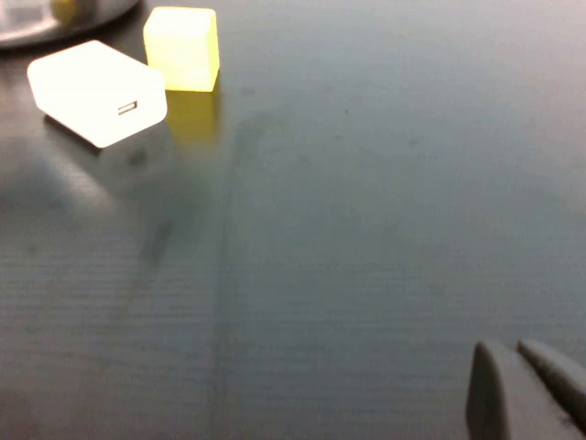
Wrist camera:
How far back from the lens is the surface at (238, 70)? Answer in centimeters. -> 42.9
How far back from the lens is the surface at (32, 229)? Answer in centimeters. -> 30.0
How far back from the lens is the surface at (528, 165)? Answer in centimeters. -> 35.2
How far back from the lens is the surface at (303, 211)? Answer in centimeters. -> 31.5
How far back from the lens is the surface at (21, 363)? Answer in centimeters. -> 24.2
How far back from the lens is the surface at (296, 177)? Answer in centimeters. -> 33.7
